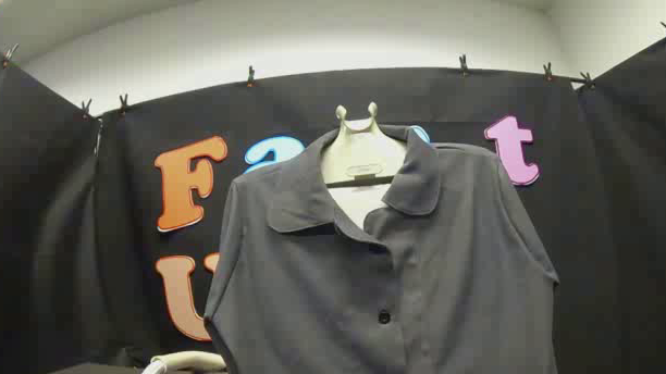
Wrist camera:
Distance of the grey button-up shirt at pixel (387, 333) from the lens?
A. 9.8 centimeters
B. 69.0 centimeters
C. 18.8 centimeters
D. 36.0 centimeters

D.

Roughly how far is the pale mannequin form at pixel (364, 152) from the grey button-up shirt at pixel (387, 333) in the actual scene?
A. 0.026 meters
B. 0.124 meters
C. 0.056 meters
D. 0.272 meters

D.

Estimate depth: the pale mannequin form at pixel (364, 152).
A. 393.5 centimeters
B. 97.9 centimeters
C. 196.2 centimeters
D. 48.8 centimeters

D.

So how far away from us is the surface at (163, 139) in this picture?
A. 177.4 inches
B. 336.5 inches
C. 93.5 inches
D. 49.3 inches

D.

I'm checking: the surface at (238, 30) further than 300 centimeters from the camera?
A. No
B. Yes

A.

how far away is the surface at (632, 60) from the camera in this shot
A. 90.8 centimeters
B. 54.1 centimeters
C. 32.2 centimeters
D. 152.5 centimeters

A.

